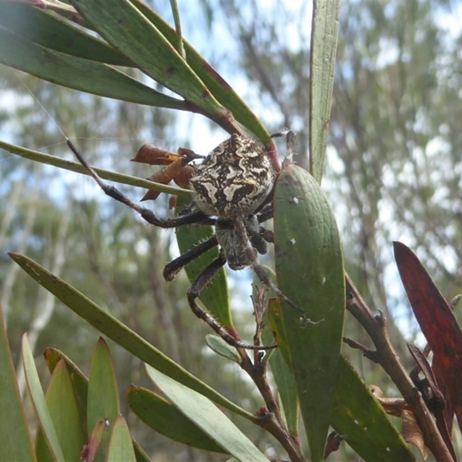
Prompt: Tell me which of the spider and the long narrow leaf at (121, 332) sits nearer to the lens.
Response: long narrow leaf

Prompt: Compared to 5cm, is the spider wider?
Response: no

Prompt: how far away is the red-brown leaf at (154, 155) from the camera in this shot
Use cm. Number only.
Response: 19.8

